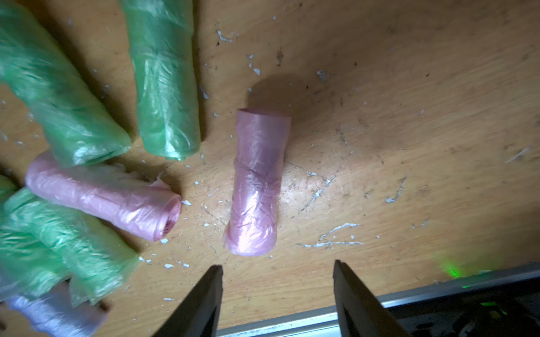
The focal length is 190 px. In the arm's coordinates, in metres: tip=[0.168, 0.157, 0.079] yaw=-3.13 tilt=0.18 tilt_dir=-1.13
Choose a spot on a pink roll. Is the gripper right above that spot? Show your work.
Pink roll: at (256, 184)
Going straight down, the gripper lands at: (281, 201)
Error right in the picture ~ -0.017 m
Error up in the picture ~ 0.028 m
Picture right, in the arm's axes = (cos(yaw), sin(yaw)) = (cos(-3.13), sin(-3.13)) = (-1.000, -0.012)
Picture up, in the arm's axes = (-sin(yaw), cos(yaw)) = (0.012, -1.000)
Move = error right * picture right + error up * picture up = -0.017 * (-1.000, -0.012) + 0.028 * (0.012, -1.000) = (0.017, -0.028) m
Target = tip + move = (0.168, 0.157) + (0.017, -0.028) = (0.185, 0.129) m
Distance to move = sqrt(0.017**2 + (-0.028)**2) = 0.033 m
Lined up (within 0.02 m)? 0.033 >= 0.02, so no
